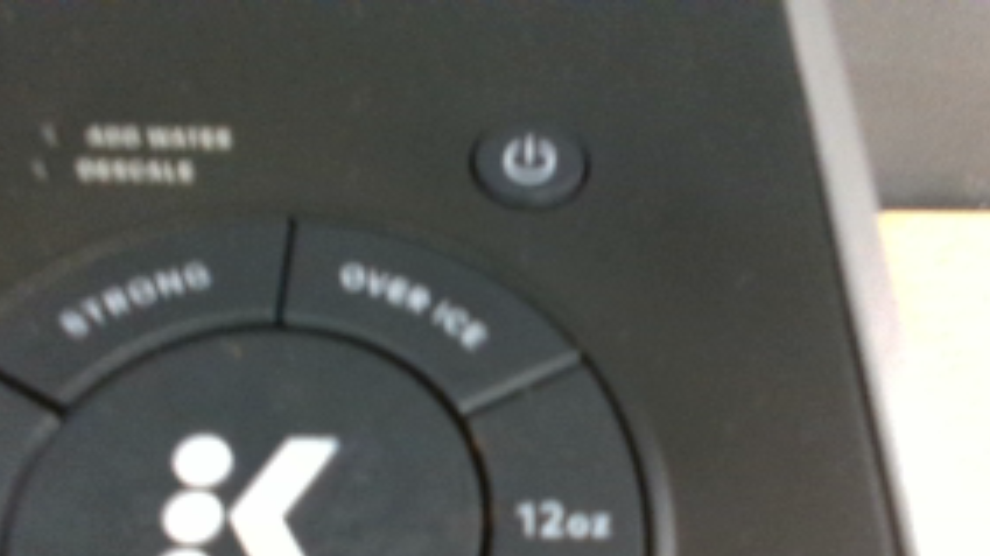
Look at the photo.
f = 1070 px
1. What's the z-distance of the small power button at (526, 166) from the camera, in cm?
11.1cm
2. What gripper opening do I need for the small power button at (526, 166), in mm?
11mm
